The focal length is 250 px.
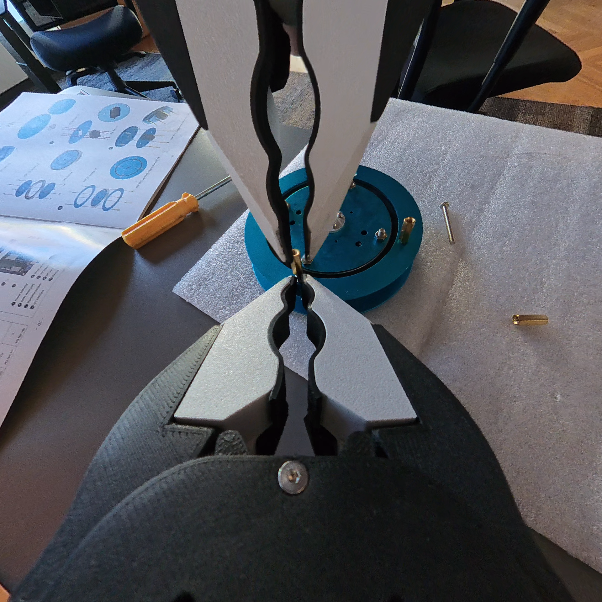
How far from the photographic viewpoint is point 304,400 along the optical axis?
0.149 m

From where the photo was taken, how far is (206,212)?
234 millimetres

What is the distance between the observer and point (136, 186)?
0.259 meters

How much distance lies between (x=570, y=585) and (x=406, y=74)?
948 mm

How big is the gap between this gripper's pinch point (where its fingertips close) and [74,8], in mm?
1394

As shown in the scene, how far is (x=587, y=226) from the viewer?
17.6 centimetres

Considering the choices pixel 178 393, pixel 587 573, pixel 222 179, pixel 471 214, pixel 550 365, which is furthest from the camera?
pixel 222 179

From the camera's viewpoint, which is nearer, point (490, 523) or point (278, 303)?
point (490, 523)

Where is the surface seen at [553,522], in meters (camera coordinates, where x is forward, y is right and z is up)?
(0.112, 0.112, -0.099)

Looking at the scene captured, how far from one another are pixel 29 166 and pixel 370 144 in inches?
14.83

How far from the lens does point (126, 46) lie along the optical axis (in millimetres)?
1281

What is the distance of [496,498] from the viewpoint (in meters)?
0.050

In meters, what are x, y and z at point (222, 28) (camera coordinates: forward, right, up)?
(0.079, -0.025, 0.085)

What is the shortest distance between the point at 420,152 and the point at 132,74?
112.79 inches

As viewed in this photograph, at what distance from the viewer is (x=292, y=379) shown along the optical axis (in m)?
0.155

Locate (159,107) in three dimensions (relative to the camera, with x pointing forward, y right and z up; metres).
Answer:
(0.327, -0.183, 0.251)

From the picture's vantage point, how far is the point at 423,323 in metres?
0.160

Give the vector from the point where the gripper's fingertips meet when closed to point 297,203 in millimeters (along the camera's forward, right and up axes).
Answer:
(32, -2, 57)

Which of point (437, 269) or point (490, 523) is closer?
point (490, 523)

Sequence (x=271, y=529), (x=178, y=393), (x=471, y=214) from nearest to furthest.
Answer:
(x=271, y=529), (x=178, y=393), (x=471, y=214)

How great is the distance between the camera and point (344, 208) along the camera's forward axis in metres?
0.177

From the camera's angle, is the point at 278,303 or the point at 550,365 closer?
the point at 278,303

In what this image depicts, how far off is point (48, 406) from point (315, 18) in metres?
0.247

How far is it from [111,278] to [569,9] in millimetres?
3329

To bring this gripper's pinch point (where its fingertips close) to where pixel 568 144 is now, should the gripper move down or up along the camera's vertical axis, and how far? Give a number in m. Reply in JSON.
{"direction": "up", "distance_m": 0.120}

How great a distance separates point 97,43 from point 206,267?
1821 millimetres

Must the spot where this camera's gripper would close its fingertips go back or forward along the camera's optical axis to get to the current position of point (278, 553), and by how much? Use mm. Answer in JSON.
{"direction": "back", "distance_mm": 112}
